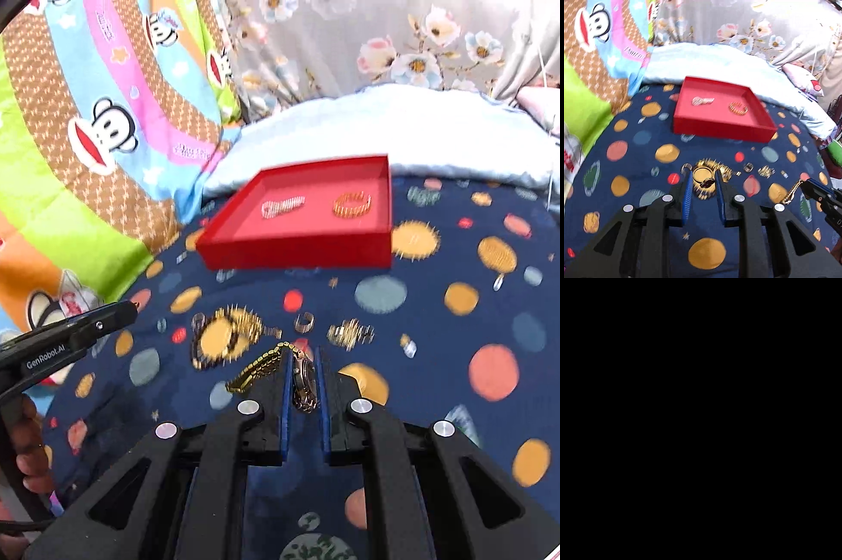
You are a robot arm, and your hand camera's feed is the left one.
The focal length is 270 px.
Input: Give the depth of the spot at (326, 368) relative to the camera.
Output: 4.0in.
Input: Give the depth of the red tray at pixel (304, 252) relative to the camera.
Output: 11.2in.
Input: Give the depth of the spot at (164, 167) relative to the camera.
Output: 23.3in.
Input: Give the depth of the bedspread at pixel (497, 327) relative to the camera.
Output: 6.9in.
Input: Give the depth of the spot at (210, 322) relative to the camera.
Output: 11.5in.
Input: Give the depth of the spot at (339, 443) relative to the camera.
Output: 2.6in.
